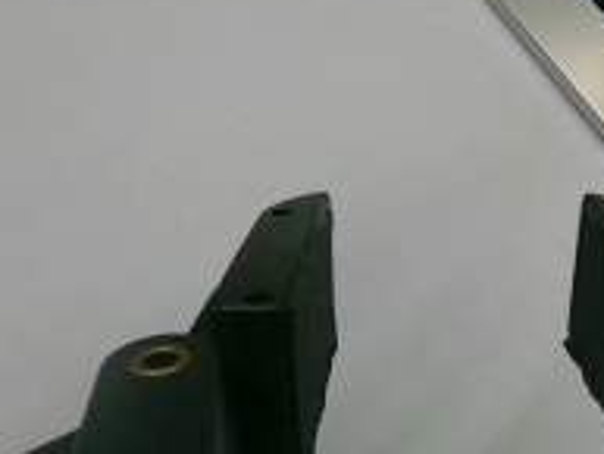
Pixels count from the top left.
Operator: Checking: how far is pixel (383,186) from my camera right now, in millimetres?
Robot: ~202 mm
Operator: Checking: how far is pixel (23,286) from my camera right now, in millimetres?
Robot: ~192 mm
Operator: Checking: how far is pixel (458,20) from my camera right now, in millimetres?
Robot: ~241 mm
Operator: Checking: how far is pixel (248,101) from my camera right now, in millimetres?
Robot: ~225 mm
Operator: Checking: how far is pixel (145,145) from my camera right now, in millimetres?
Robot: ~218 mm
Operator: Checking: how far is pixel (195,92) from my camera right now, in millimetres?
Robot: ~230 mm
